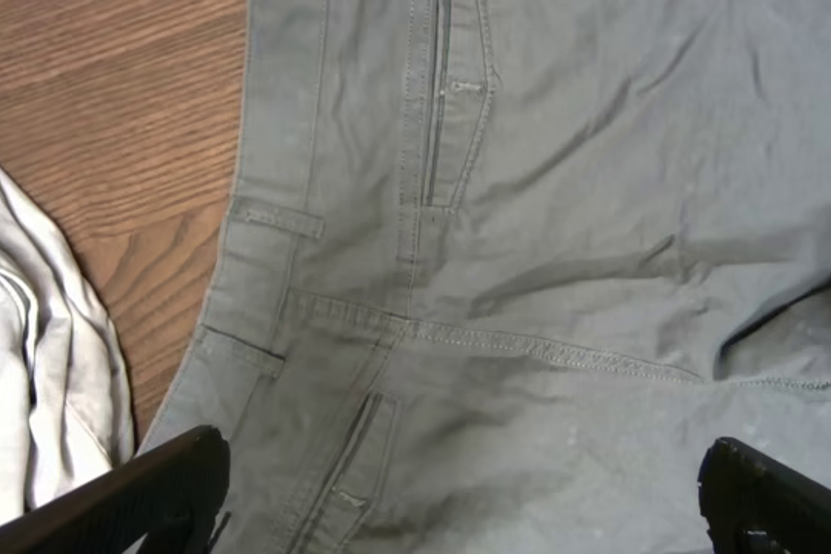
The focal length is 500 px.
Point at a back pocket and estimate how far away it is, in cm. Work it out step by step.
Position in the image: (460, 68)
Endpoints: (432, 101), (489, 105)
Span in the image = sqrt((489 - 432)^2 + (105 - 101)^2) = 57 px
True span: about 3.2 cm
Depth = focal length * true span / span in the image = 500 * 3.2 / 57 = 28.1 cm
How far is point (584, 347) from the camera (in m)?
0.30
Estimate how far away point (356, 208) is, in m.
0.28
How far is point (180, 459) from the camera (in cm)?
8.0
